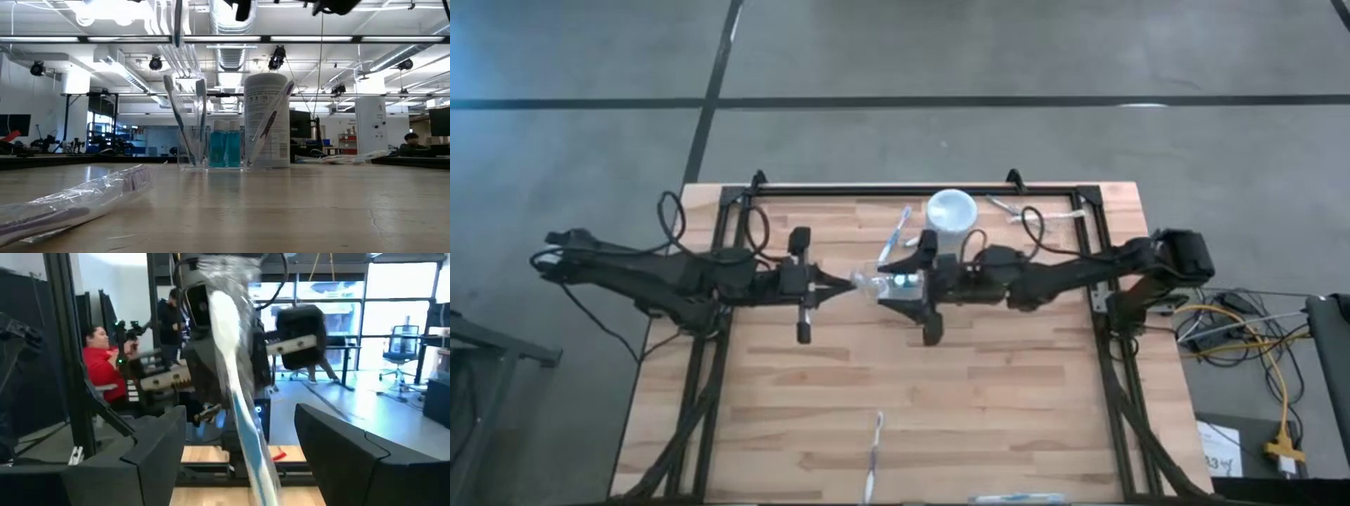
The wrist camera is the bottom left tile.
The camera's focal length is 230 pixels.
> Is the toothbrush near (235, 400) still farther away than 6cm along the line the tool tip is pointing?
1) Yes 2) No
2
